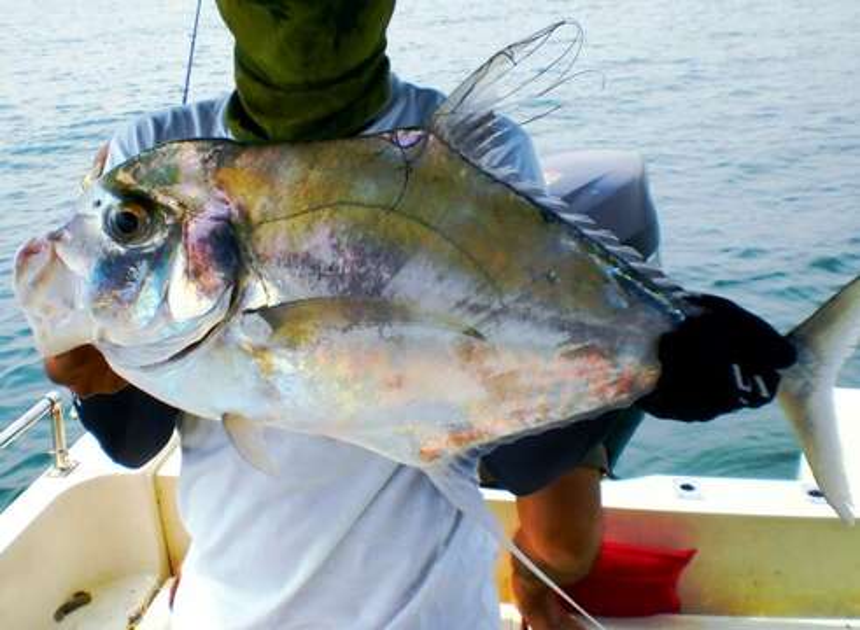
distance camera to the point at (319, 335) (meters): 1.2
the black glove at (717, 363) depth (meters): 1.3
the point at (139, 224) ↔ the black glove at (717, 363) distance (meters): 0.5
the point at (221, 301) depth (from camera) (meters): 1.2
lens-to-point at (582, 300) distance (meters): 1.2
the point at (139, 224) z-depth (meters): 1.2
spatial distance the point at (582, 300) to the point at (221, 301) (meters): 0.3
